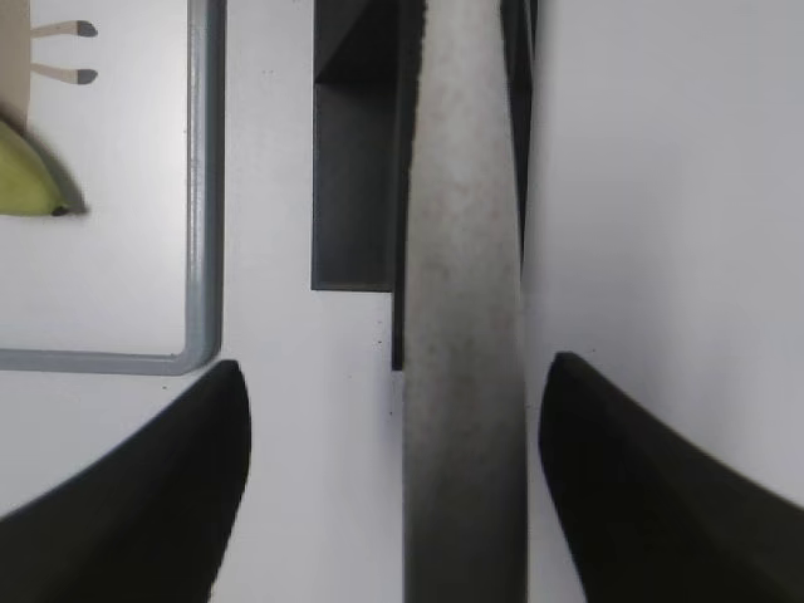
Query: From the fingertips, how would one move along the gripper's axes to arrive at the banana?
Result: left: 11.7 centimetres, up: 1.7 centimetres, forward: 9.8 centimetres
